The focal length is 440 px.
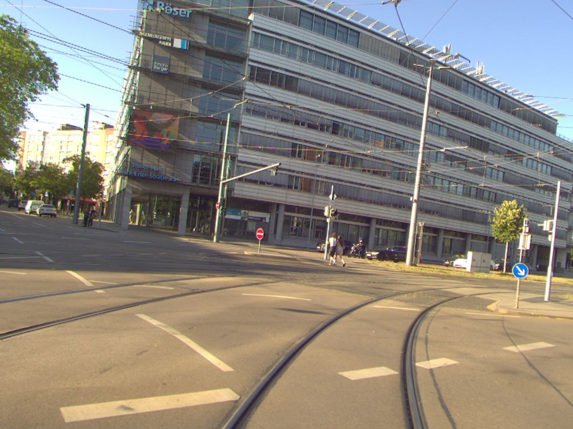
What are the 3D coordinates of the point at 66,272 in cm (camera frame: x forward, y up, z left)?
(1080, -133, 515)

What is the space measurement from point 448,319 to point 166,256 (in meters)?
12.3

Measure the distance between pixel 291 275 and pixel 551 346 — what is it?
9.37 meters

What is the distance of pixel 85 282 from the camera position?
960 cm

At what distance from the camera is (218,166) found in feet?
149

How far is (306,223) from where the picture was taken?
5383cm

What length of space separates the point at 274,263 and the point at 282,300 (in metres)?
11.3

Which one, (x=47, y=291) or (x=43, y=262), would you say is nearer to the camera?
(x=47, y=291)

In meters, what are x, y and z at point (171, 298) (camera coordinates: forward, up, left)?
(8.87, -1.61, 2.25)

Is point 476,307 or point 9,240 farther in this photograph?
point 9,240

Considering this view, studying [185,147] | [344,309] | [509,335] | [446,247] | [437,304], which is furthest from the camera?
[446,247]

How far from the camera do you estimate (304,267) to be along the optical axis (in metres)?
20.5

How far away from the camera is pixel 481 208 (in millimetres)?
61143

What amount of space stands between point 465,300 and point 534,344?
6.52 m

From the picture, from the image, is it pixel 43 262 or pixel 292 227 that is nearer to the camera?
pixel 43 262

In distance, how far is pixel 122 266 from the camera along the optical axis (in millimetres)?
13297

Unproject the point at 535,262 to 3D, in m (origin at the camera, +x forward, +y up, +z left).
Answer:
(69.64, -7.56, -41.02)

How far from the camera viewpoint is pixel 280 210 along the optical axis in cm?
4656

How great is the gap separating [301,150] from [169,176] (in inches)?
533

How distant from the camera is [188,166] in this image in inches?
1751

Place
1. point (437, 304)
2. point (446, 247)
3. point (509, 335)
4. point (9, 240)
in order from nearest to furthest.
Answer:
1. point (509, 335)
2. point (437, 304)
3. point (9, 240)
4. point (446, 247)

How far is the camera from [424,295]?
1371 centimetres

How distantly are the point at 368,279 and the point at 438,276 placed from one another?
30.9 feet
